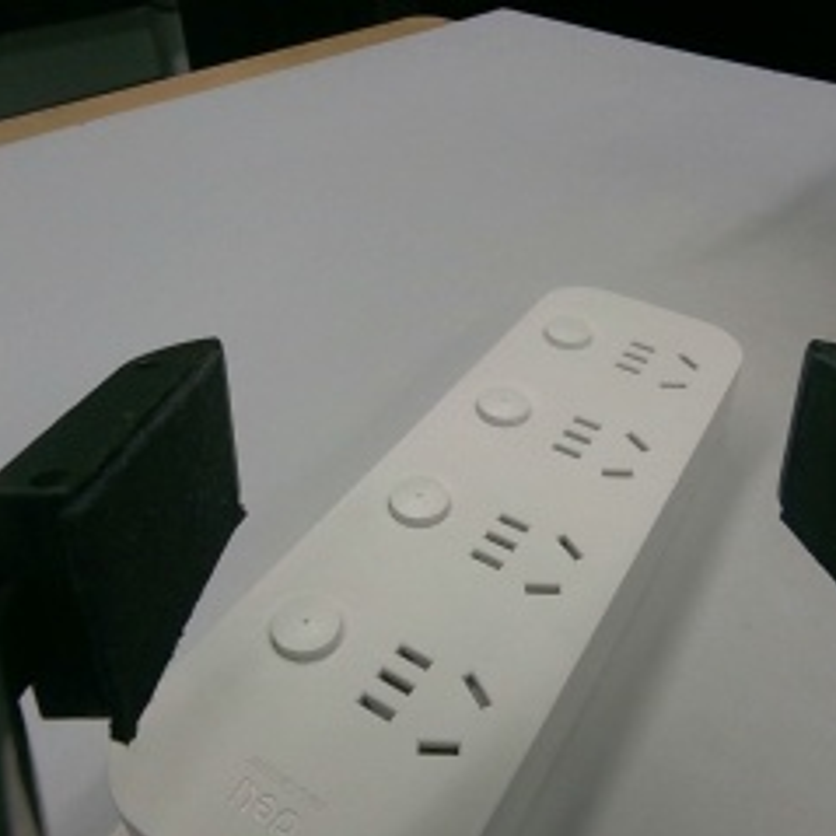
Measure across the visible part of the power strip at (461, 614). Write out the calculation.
Actual span ≈ 7.2 cm
Edge pixels: (347, 498), (568, 722)
Apparent span = √((568 - 347)² + (722 - 498)²) = 315 px
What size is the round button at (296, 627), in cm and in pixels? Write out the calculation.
Actual span ≈ 1.5 cm
Edge pixels: (271, 627), (341, 627)
Apparent span = 341 - 271 = 70 px
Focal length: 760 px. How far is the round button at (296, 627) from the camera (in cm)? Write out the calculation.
Depth = focal length · actual span / apparent span = 760 · 1.5 / 70 = 16.3 cm
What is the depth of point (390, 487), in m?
0.191
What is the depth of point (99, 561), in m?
0.073
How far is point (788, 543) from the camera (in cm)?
21.5
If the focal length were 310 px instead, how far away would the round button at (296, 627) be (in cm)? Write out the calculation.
Depth = focal length · actual span / apparent span = 310 · 1.5 / 70 = 6.6 cm
